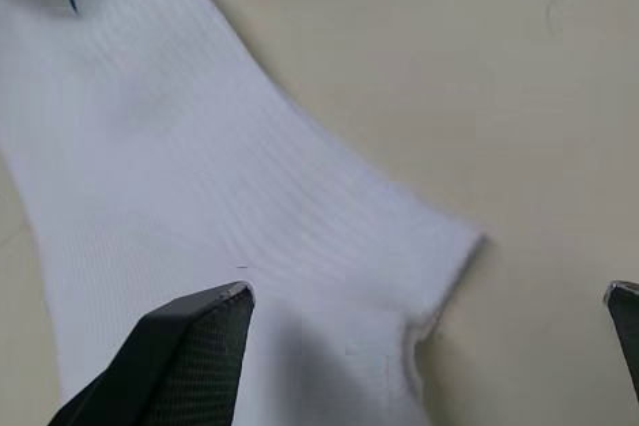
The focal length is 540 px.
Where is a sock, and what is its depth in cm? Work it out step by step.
Position in the image: (169, 172)
Endpoints: (53, 325), (275, 87)
Size in pixels = √((275 − 53)² + (325 − 87)²) = 325 px
Physical size ≈ 8.6 cm
Depth = focal length × physical size ÷ size in pixels = 540 × 8.6 ÷ 325 = 14.3 cm
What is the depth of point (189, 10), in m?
0.168
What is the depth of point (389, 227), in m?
0.132
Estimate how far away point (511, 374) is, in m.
0.114
